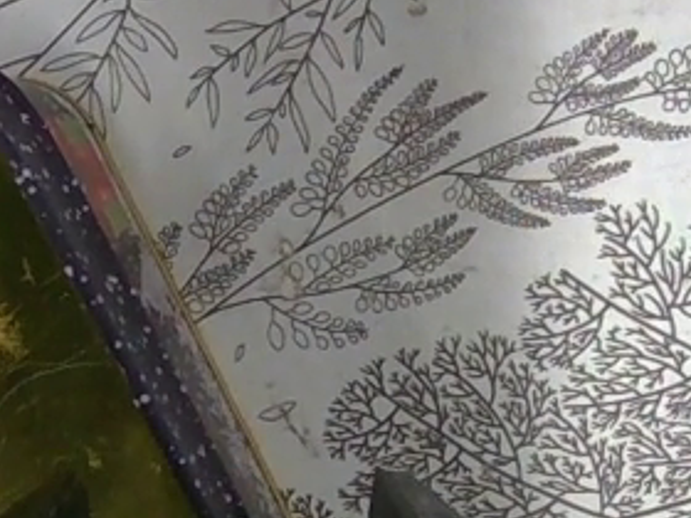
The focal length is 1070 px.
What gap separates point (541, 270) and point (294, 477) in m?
0.054

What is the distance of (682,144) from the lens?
180mm

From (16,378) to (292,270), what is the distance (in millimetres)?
50

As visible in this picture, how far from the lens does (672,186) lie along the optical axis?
18.1cm

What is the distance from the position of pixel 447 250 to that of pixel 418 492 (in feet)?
0.197

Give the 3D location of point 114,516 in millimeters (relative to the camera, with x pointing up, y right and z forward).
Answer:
(-44, -40, 176)

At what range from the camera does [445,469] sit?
18.4 cm

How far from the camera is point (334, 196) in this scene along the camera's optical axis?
179mm

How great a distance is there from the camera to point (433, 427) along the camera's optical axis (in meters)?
0.183

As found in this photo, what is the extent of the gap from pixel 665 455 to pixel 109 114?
110mm

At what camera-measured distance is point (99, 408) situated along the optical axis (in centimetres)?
17.4

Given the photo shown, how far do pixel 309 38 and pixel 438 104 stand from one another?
0.023m

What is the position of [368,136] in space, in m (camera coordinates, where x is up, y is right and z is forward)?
(0.019, 0.003, 0.178)

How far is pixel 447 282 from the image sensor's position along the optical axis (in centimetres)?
18.1

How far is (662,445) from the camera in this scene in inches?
7.28

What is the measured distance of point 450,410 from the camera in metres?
0.183

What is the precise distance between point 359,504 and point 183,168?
65mm

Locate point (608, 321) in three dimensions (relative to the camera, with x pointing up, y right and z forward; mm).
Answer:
(-11, 43, 183)
